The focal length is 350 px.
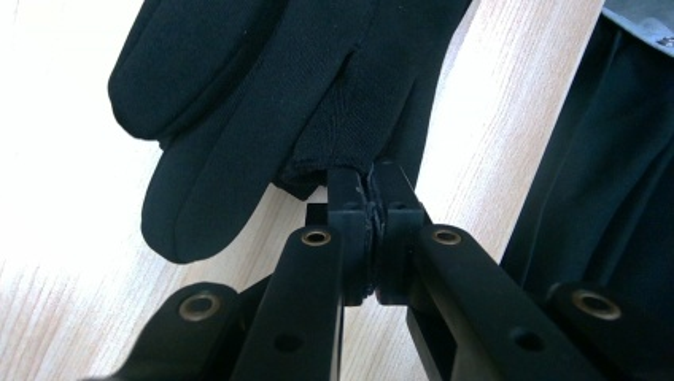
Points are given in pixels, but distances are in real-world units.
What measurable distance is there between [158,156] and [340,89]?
84mm

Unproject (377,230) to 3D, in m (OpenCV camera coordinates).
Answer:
(0.010, 0.010, 0.087)

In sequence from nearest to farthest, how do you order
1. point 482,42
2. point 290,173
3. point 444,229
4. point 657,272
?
point 444,229
point 290,173
point 482,42
point 657,272

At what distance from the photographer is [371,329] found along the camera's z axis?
16.2 centimetres

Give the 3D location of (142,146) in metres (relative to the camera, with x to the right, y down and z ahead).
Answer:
(-0.084, -0.019, 0.148)

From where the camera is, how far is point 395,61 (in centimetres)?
14.5

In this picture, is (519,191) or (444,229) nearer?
(444,229)

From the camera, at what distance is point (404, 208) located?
0.09m

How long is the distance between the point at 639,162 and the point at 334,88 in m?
0.19

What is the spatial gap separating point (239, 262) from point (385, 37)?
11.7cm

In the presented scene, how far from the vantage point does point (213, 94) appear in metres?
0.14

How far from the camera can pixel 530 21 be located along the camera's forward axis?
0.574 feet

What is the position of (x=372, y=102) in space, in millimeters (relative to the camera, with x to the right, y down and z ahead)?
(15, -37, 143)

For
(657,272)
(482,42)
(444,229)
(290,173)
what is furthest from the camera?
(657,272)

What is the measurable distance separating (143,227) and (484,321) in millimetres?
133

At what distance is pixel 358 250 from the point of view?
8.6 centimetres

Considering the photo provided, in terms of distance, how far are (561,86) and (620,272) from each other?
0.11m

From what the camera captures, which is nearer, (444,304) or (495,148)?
(444,304)

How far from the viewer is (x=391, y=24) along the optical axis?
0.15 m

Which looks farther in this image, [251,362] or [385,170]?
[385,170]

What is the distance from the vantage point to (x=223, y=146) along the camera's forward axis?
0.13 meters

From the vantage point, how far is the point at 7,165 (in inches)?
5.54

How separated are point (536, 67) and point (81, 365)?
252 mm
